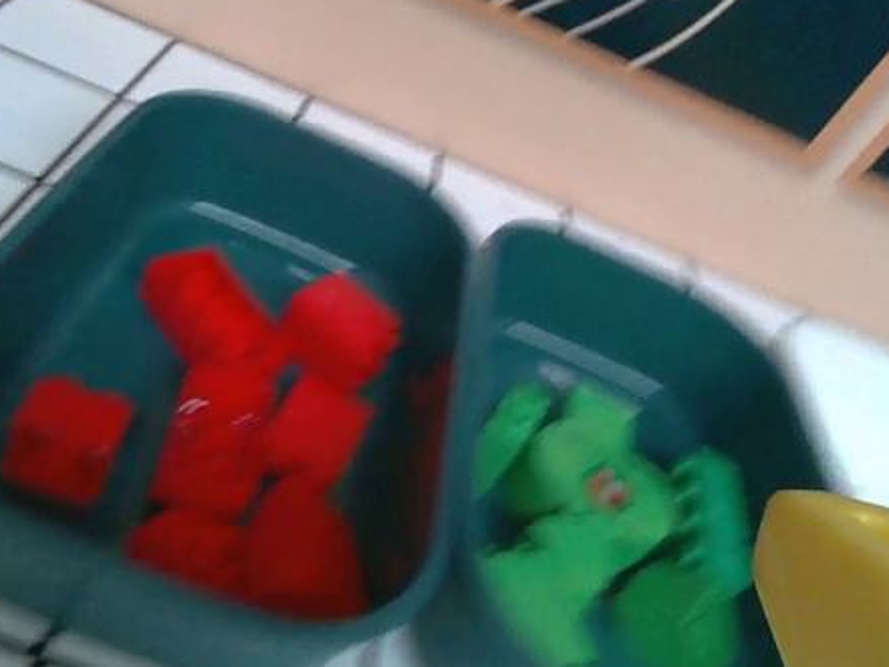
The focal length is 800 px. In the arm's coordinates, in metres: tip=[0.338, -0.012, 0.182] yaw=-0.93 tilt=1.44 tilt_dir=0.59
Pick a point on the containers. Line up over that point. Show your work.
Containers: at (295, 158)
Spot straight below the gripper: below the image
Offset right in the image: about 0.008 m
Offset up in the image: about 0.287 m
Image right, in the arm's axes = (cos(yaw), sin(yaw)) = (cos(-0.93), sin(-0.93)) = (0.598, -0.802)
Image up, in the arm's axes = (-sin(yaw), cos(yaw)) = (0.802, 0.598)
Move = offset right * image right + offset up * image up = 0.008 * (0.598, -0.802) + 0.287 * (0.802, 0.598) = (0.235, 0.165) m
Goal = tip + move = (0.338, -0.012) + (0.235, 0.165) = (0.573, 0.153) m
Length of the move = sqrt(0.235^2 + 0.165^2) = 0.287 m
Lined up before moving (within 0.02 m)? 0.287 >= 0.02, so no
